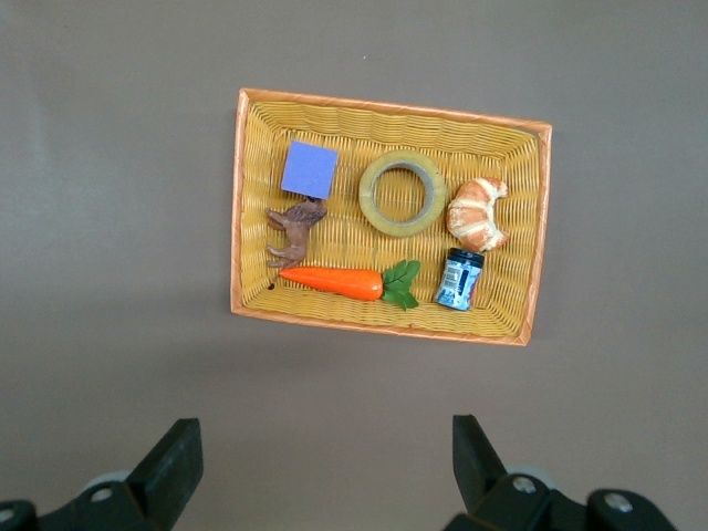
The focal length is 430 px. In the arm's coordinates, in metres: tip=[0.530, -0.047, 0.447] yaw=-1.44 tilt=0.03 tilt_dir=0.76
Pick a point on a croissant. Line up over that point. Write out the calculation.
Croissant: at (478, 214)
Spot straight below the gripper: (351, 283)
Error right in the picture ≈ 0.167 m
Error up in the picture ≈ 0.090 m
Picture right, in the arm's axes = (cos(yaw), sin(yaw)) = (cos(-1.44), sin(-1.44)) = (0.130, -0.991)
Picture up, in the arm's axes = (-sin(yaw), cos(yaw)) = (0.991, 0.130)
Move = error right * picture right + error up * picture up = 0.167 * (0.130, -0.991) + 0.090 * (0.991, 0.130) = (0.111, -0.154) m
New position = tip + move = (0.530, -0.047) + (0.111, -0.154) = (0.641, -0.201) m
Length of the move = sqrt(0.111^2 + (-0.154)^2) = 0.190 m
Lined up before the move (within 0.02 m)? 0.190 >= 0.02, so no
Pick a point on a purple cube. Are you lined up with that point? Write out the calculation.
Purple cube: at (309, 169)
Spot straight below the gripper: (351, 283)
Error right in the picture ≈ -0.048 m
Error up in the picture ≈ 0.147 m
Picture right, in the arm's axes = (cos(yaw), sin(yaw)) = (cos(-1.44), sin(-1.44)) = (0.130, -0.991)
Picture up, in the arm's axes = (-sin(yaw), cos(yaw)) = (0.991, 0.130)
Move = error right * picture right + error up * picture up = -0.048 * (0.130, -0.991) + 0.147 * (0.991, 0.130) = (0.139, 0.067) m
New position = tip + move = (0.530, -0.047) + (0.139, 0.067) = (0.669, 0.020) m
Length of the move = sqrt(0.139^2 + 0.067^2) = 0.154 m
Lined up (within 0.02 m)? 0.154 >= 0.02, so no
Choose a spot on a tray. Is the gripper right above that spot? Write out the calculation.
Tray: at (387, 107)
Spot straight below the gripper: (351, 283)
Error right in the picture ≈ 0.049 m
Error up in the picture ≈ 0.219 m
Picture right, in the arm's axes = (cos(yaw), sin(yaw)) = (cos(-1.44), sin(-1.44)) = (0.130, -0.991)
Picture up, in the arm's axes = (-sin(yaw), cos(yaw)) = (0.991, 0.130)
Move = error right * picture right + error up * picture up = 0.049 * (0.130, -0.991) + 0.219 * (0.991, 0.130) = (0.223, -0.020) m
New position = tip + move = (0.530, -0.047) + (0.223, -0.020) = (0.753, -0.067) m
Length of the move = sqrt(0.223^2 + (-0.020)^2) = 0.224 m
Lined up (within 0.02 m)? 0.224 >= 0.02, so no
